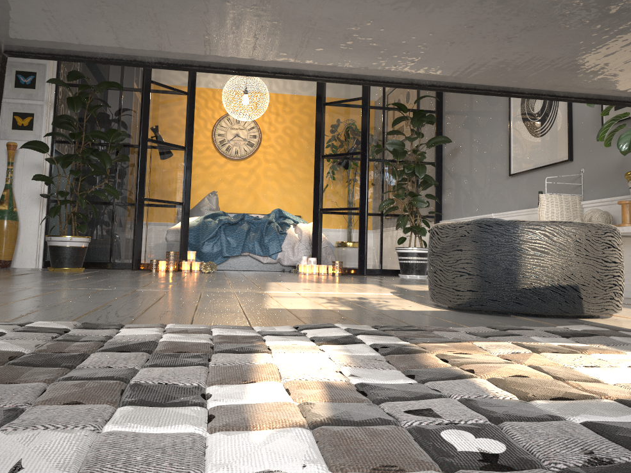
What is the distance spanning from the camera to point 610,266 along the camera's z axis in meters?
2.00

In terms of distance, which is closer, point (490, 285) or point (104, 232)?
point (490, 285)

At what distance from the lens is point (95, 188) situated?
5490mm

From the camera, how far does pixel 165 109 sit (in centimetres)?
537

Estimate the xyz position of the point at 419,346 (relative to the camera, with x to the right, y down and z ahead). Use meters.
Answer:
(0.21, 0.22, 1.15)

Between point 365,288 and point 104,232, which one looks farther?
point 104,232

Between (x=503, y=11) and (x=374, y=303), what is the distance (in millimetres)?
1888

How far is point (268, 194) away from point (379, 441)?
26.2 ft

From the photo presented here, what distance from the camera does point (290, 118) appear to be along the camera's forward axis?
854cm

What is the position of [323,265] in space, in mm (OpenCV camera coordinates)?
(78, 281, 5543)

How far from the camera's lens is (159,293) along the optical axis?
8.54ft

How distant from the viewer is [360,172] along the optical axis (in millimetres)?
5556

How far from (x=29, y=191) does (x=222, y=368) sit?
509cm

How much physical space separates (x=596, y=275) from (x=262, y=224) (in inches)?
184

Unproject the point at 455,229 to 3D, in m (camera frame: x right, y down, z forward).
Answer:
(0.52, -0.03, 2.13)

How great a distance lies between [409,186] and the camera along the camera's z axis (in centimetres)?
605

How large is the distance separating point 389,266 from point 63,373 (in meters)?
5.30

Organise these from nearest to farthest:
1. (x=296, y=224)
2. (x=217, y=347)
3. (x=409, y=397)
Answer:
(x=409, y=397) < (x=217, y=347) < (x=296, y=224)

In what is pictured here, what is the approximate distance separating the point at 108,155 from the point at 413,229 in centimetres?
291

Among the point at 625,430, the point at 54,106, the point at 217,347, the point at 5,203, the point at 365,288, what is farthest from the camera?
the point at 54,106

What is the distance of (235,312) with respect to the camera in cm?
188

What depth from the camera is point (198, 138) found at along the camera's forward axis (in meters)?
8.29

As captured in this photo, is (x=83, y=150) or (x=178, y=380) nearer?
(x=178, y=380)
